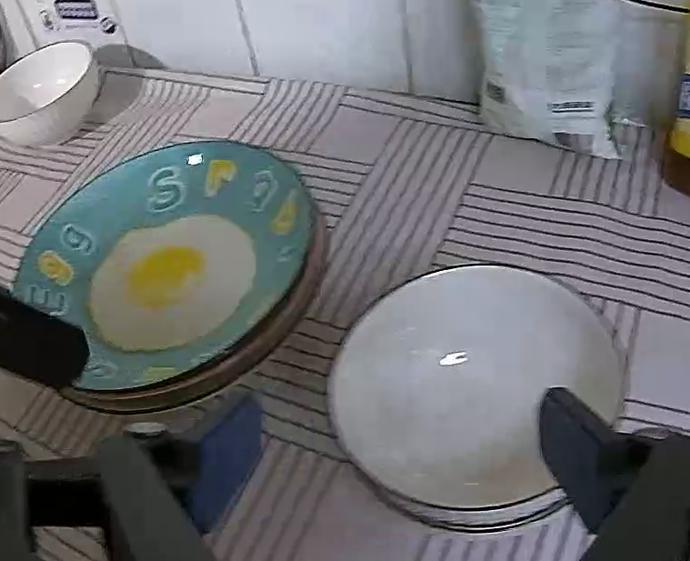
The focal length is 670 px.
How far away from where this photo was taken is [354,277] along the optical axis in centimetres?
41.4

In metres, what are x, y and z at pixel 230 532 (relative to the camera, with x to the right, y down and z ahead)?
(-0.058, 0.125, 0.316)

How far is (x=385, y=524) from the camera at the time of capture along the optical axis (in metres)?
0.308

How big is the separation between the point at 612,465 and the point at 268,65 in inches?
21.55

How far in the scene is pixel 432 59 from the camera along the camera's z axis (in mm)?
512

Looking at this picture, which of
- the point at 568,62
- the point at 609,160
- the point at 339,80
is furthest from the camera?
the point at 339,80

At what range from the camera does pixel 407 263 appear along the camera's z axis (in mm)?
417

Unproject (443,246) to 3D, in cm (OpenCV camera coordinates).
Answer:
(6.1, -2.1, 42.0)

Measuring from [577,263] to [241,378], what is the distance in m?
0.210

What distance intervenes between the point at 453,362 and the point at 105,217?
0.270 metres

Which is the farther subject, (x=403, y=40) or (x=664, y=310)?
(x=403, y=40)

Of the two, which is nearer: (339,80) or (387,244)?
(387,244)

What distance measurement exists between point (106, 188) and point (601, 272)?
1.092ft

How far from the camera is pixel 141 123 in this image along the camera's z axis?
572 mm

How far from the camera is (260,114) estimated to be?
54.9 centimetres

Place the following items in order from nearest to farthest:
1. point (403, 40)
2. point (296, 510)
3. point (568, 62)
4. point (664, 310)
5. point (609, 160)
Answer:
point (296, 510) < point (664, 310) < point (568, 62) < point (609, 160) < point (403, 40)

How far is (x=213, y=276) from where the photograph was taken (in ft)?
1.342

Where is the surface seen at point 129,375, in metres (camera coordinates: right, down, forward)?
(-0.120, 0.053, 0.359)

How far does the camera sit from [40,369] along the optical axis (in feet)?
0.678

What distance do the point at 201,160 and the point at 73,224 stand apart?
100 millimetres

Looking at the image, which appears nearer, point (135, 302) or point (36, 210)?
point (135, 302)

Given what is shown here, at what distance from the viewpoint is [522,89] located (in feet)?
1.396

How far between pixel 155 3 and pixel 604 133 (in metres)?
0.419
